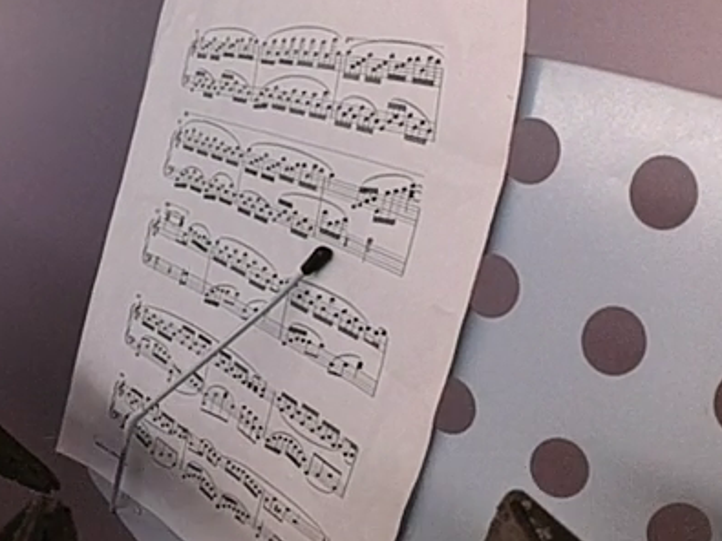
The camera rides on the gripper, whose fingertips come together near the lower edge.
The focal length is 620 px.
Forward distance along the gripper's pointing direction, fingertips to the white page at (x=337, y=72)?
About 167 millimetres.
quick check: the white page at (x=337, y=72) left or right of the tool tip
Easy: right.
